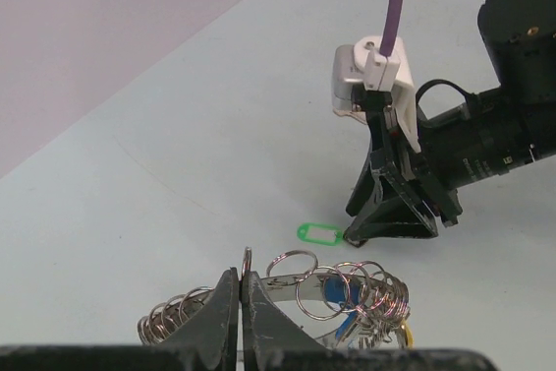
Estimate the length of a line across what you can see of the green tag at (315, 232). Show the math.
Real span ≈ 4.6 cm
Opposite edges: (298, 230), (341, 237)
Span in the image = √((341 − 298)² + (237 − 230)²) = 44 px
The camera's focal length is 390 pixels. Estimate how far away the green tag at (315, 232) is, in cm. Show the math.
Distance = focal length × real span / span in the image = 390 × 4.6 / 44 = 40.8 cm
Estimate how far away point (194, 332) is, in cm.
8.7
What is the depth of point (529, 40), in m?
0.193
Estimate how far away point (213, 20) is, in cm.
69.2
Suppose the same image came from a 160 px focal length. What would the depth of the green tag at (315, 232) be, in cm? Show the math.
Distance = focal length × real span / span in the image = 160 × 4.6 / 44 = 16.7 cm
